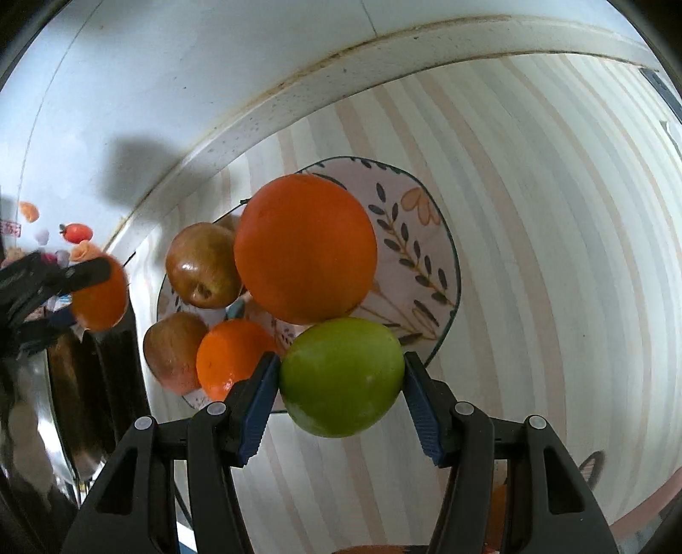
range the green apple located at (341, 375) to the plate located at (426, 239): 3.6 in
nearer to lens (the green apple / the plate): The green apple
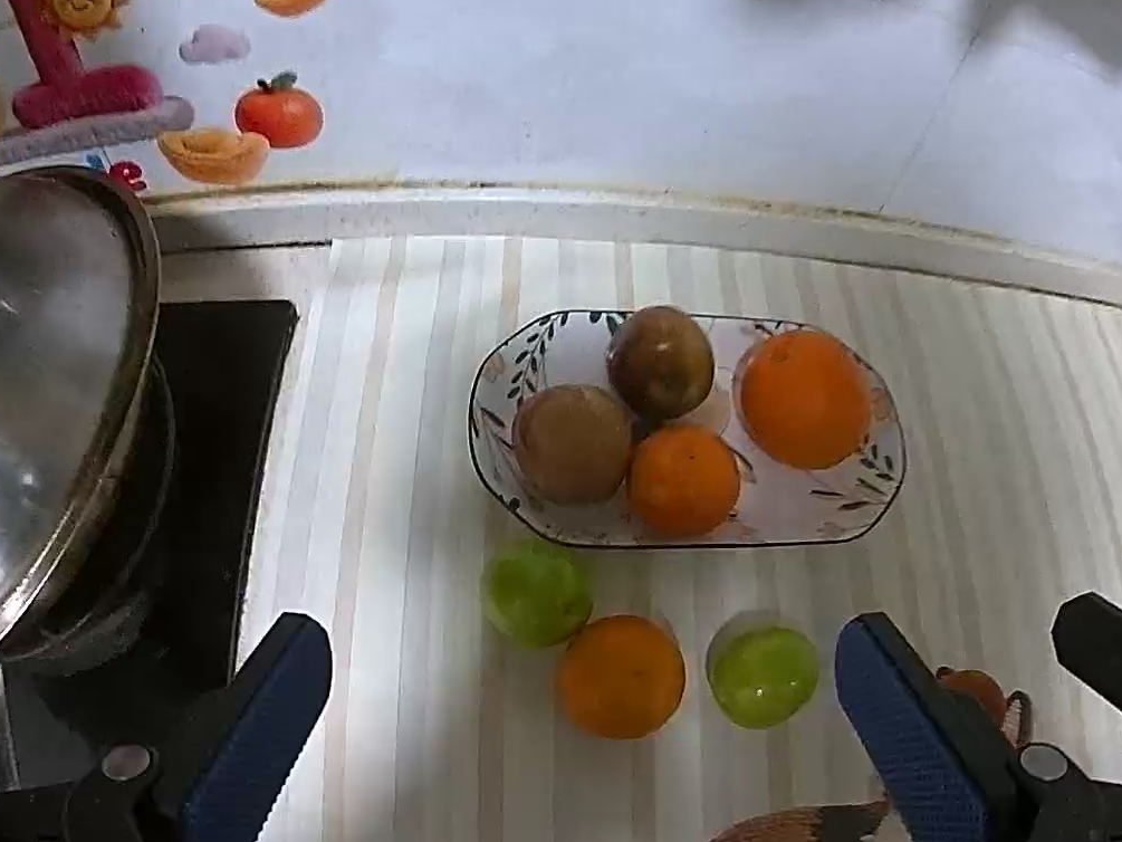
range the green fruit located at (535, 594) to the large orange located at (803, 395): 7.2 in
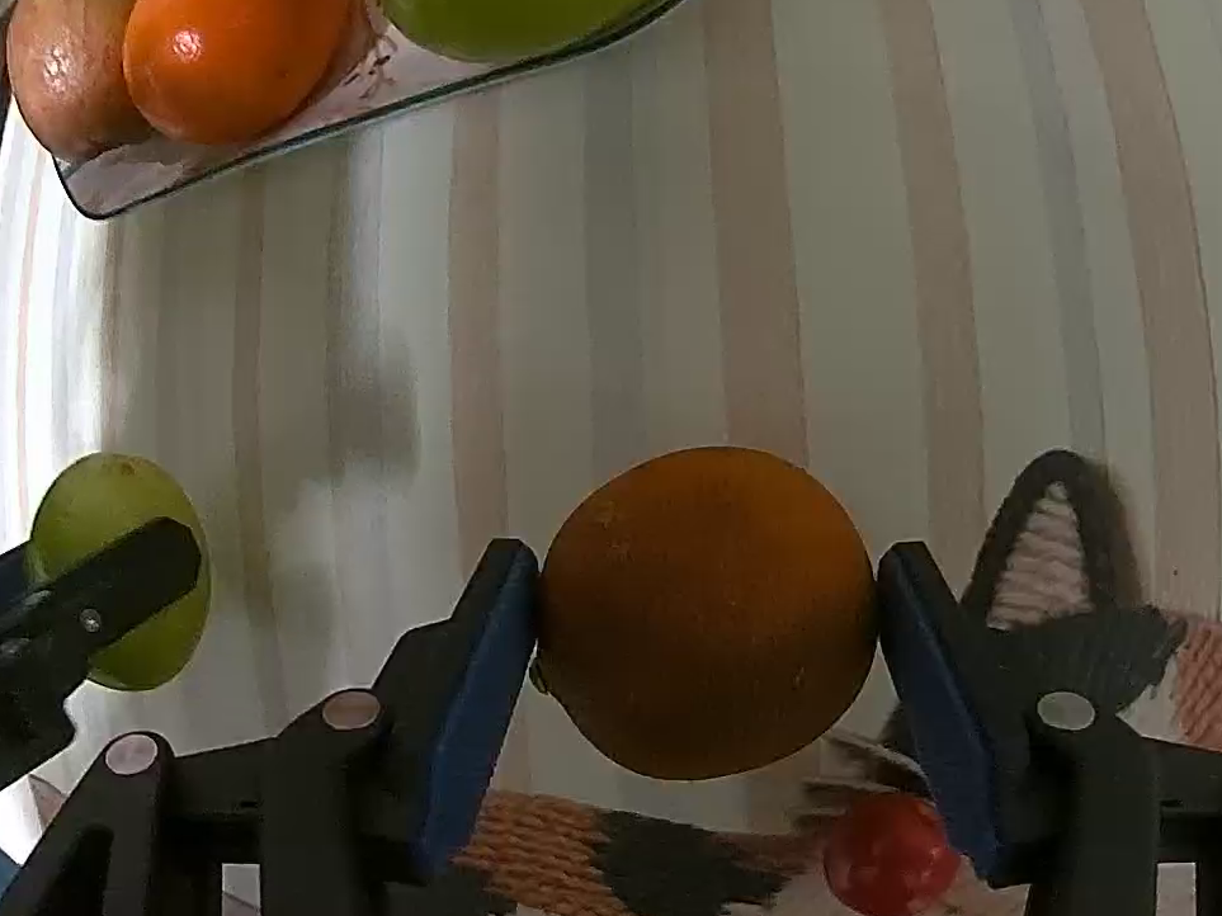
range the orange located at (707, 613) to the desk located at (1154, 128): 4.9 in
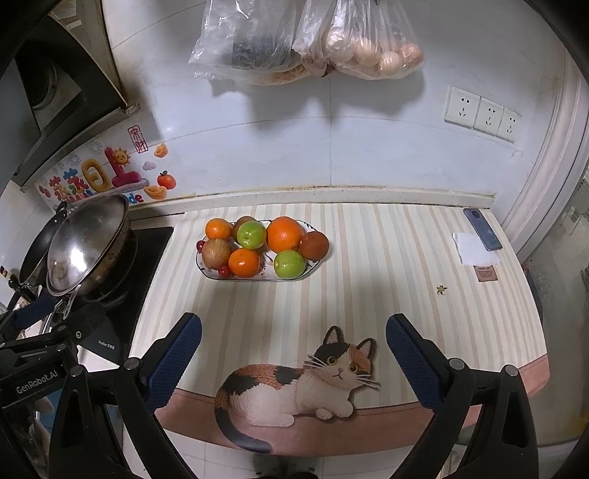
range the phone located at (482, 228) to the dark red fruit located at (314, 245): 19.7 in
